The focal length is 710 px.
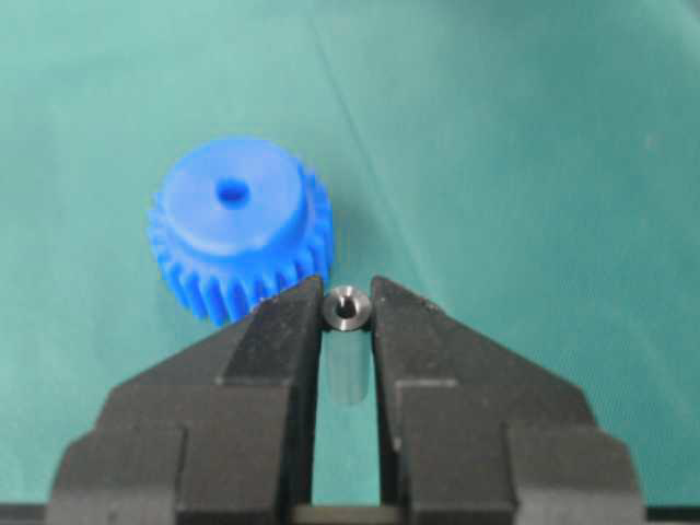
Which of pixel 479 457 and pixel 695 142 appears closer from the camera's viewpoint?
pixel 479 457

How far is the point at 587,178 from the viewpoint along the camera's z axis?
1.146 ft

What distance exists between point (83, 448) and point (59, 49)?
1.273 ft

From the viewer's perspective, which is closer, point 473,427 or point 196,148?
point 473,427

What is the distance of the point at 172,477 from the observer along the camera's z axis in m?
0.078

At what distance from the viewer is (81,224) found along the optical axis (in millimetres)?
344

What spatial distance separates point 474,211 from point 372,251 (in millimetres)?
54

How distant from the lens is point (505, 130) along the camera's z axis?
36.8cm

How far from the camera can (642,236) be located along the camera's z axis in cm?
33.0

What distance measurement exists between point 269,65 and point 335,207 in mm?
107

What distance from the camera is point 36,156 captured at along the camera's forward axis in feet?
1.205

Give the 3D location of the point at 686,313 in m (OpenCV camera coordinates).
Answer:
(0.148, 0.017, 0.308)

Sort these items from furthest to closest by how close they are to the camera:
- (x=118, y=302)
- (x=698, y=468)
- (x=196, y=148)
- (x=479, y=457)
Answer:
(x=196, y=148)
(x=118, y=302)
(x=698, y=468)
(x=479, y=457)

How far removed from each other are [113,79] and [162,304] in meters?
0.152

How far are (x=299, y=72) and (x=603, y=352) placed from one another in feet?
0.721

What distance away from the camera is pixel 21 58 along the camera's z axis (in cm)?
40.8

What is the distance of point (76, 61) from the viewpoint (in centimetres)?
40.5

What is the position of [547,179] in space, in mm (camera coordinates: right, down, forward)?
(99, -46, 350)

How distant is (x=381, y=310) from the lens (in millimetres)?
128

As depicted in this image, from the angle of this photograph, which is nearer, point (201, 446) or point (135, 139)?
point (201, 446)

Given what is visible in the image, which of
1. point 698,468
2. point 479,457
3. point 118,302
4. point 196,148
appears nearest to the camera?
point 479,457

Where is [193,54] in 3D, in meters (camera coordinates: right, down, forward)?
(-0.087, -0.125, 0.406)

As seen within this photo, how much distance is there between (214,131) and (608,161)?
202 mm
